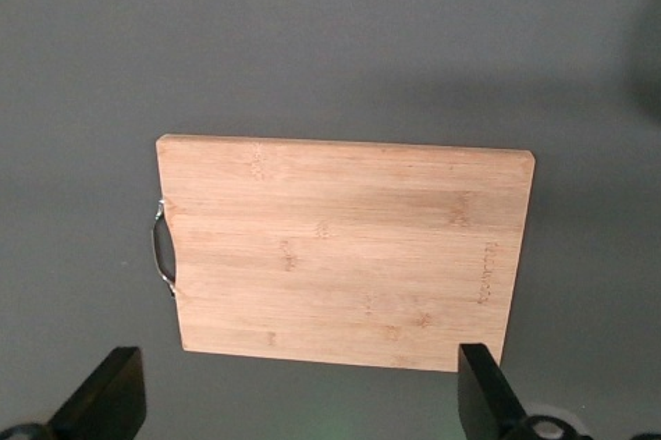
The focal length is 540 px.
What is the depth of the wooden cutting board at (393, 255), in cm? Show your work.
Actual span: about 32.1 cm
Edge pixels: (174, 244), (516, 262)
Span in pixels = sqrt((516 - 174)^2 + (262 - 244)^2) = 342 px
Distance = focal length * actual span / span in pixels = 540 * 32.1 / 342 = 50.7 cm
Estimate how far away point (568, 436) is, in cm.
10.3
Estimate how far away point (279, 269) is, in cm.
51.7
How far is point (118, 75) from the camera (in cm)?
47.1
